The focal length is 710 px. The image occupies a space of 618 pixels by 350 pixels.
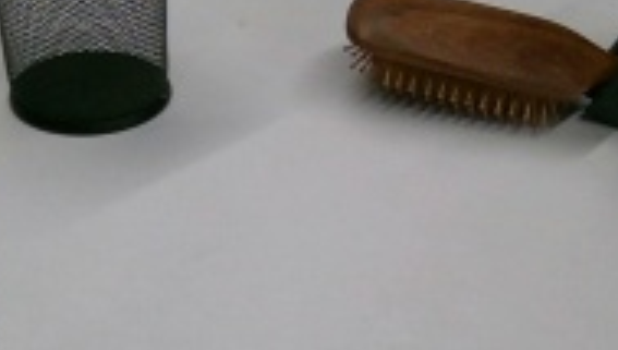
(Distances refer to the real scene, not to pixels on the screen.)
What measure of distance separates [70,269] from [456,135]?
20.6cm

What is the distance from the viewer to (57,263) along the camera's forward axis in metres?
0.266

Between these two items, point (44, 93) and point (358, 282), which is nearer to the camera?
point (358, 282)

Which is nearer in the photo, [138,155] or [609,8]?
[138,155]

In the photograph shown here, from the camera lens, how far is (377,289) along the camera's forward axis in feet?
0.884

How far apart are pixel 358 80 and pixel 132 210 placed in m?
0.172

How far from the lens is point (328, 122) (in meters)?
0.372

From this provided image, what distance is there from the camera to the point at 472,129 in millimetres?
378

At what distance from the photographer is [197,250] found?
27.9 cm

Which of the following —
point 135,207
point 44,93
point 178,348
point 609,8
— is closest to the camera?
point 178,348

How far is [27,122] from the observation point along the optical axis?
0.347 meters

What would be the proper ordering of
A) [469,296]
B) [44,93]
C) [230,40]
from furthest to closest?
[230,40], [44,93], [469,296]

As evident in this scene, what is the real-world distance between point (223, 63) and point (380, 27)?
10.1 cm

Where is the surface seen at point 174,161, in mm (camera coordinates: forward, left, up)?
(329, 63, 6)

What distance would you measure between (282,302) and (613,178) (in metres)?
0.187

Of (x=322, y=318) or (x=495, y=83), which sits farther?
(x=495, y=83)

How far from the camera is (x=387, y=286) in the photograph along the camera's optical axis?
0.272m

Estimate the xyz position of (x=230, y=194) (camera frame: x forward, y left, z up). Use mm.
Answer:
(312, 35, -9)

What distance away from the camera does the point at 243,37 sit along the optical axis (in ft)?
1.485

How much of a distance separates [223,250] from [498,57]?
0.575ft

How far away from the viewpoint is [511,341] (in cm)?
25.3

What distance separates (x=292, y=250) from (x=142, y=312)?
66 millimetres

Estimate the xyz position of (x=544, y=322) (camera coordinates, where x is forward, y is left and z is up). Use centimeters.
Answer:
(26.3, -8.6, -5.4)
